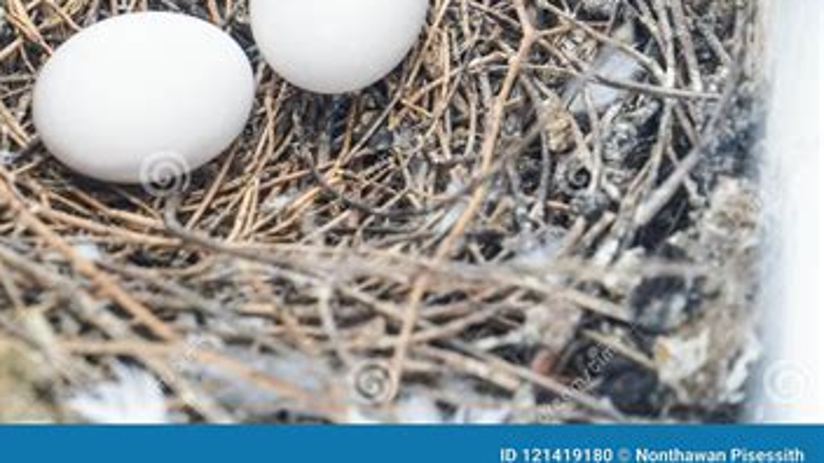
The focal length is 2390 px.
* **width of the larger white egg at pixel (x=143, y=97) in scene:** 30 mm
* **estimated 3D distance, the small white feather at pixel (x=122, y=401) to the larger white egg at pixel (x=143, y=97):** 57 mm
